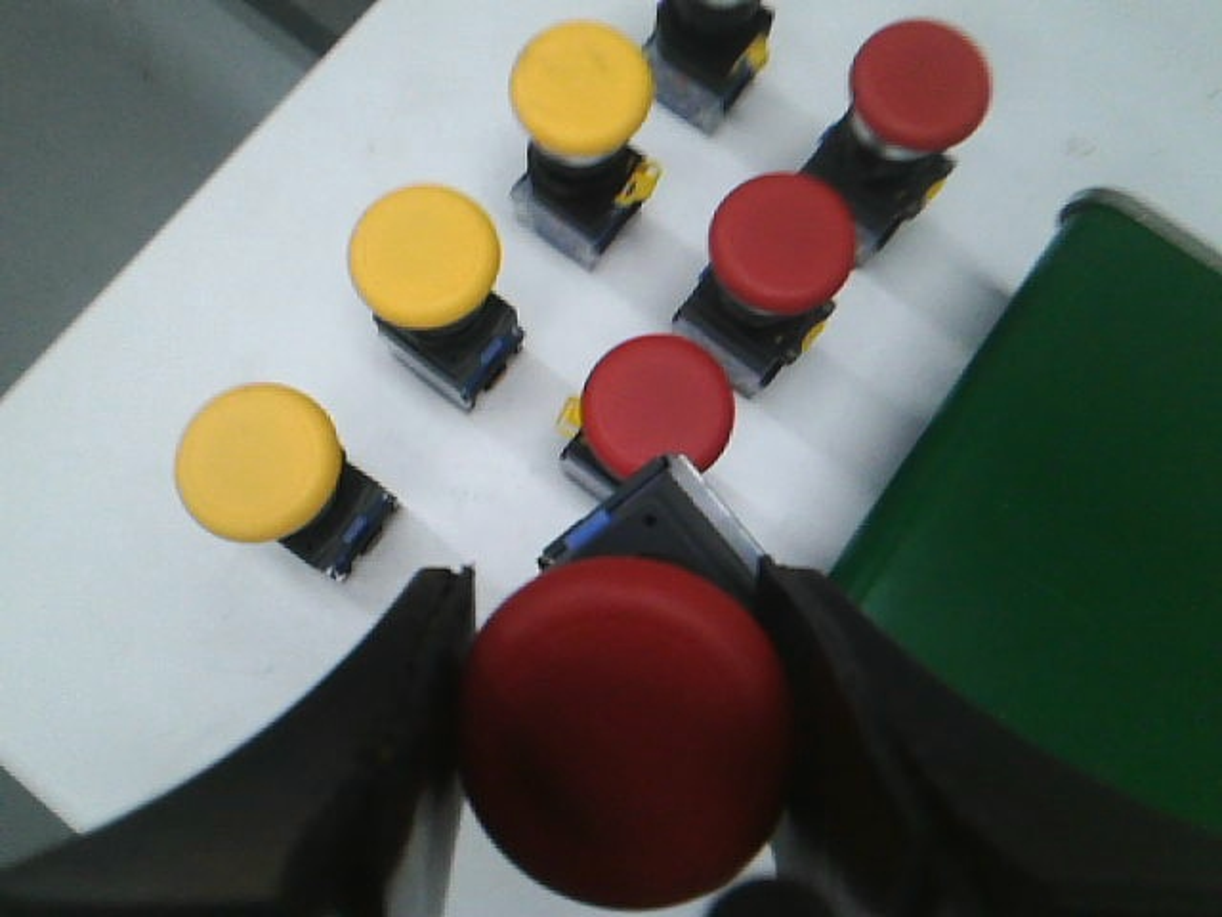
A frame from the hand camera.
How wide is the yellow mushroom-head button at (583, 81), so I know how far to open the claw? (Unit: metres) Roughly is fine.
Approximately 0.04 m.
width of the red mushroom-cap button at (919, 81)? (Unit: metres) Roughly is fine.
Approximately 0.04 m.
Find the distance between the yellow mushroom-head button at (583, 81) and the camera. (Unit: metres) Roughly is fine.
Approximately 0.25 m.
